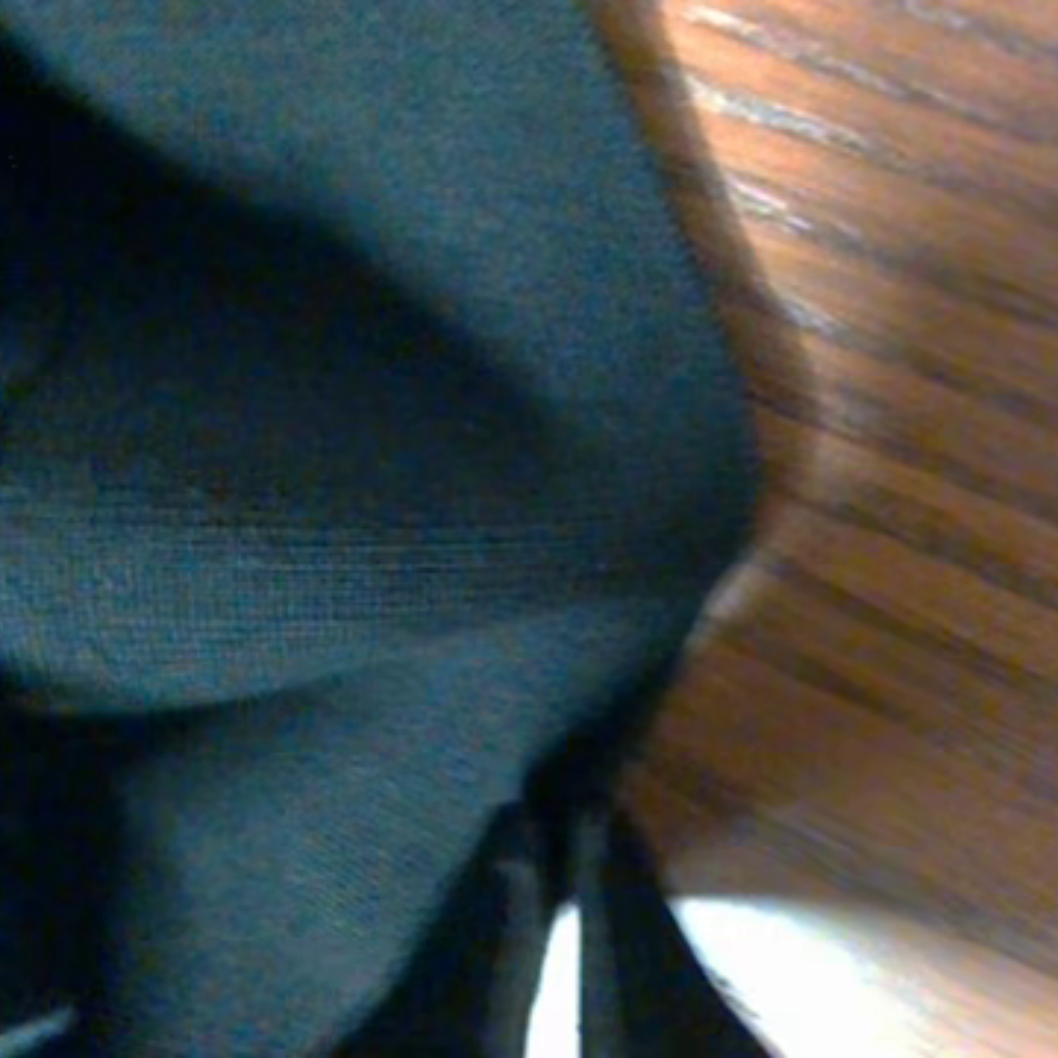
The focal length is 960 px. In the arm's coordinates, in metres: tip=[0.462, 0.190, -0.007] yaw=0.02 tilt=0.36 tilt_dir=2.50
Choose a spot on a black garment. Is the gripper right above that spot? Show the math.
Black garment: pixel (177, 362)
Going straight down, the gripper lands at: (566, 856)
Gap right in the image ≈ -0.039 m
Gap up in the image ≈ 0.051 m
Image right, in the arm's axes = (cos(yaw), sin(yaw)) = (cos(0.02), sin(0.02)) = (1.000, 0.020)
Image up, in the arm's axes = (-sin(yaw), cos(yaw)) = (-0.020, 1.000)
Move = gap right × image right + gap up × image up = -0.039 × (1.000, 0.020) + 0.051 × (-0.020, 1.000) = (-0.040, 0.050) m
New position = tip + move = (0.462, 0.190) + (-0.040, 0.050) = (0.422, 0.240) m
Distance to move = √((-0.040)² + 0.050²) = 0.064 m
Lined up (within 0.02 m)? 0.064 ≥ 0.02, so no
